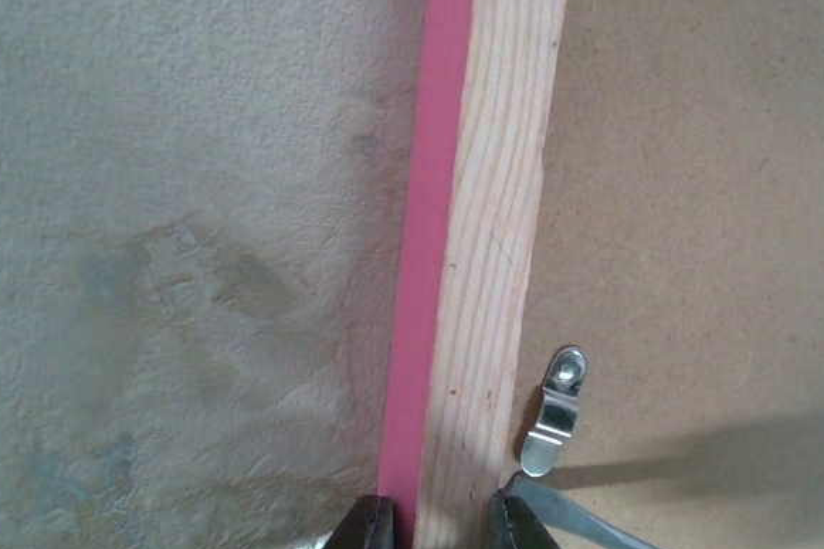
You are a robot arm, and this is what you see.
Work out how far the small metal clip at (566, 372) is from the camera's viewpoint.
about 0.10 m

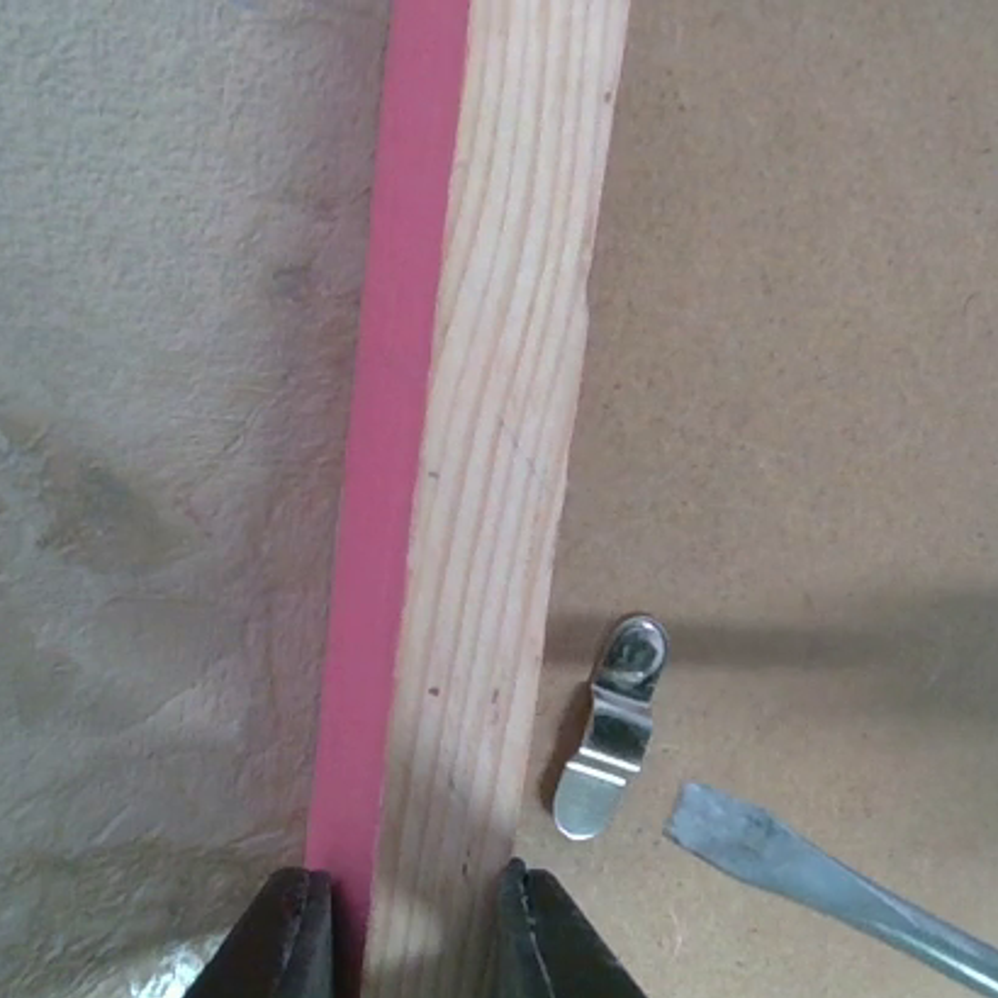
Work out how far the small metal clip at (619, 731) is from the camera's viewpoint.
about 0.10 m

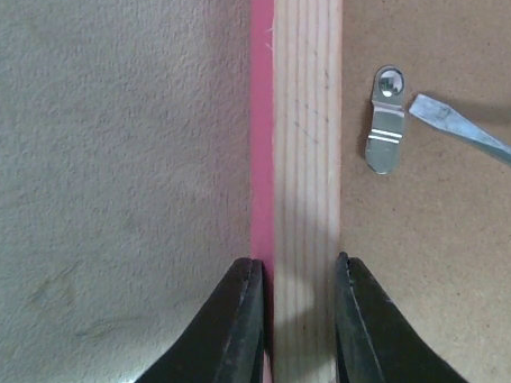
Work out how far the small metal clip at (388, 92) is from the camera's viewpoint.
about 0.10 m

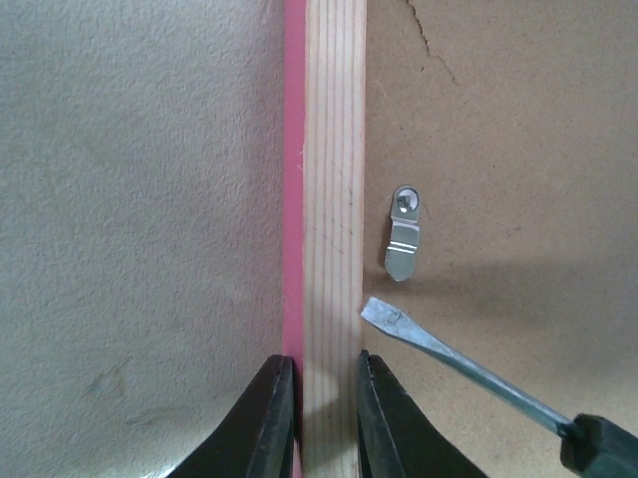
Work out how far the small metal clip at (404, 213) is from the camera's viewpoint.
about 0.10 m

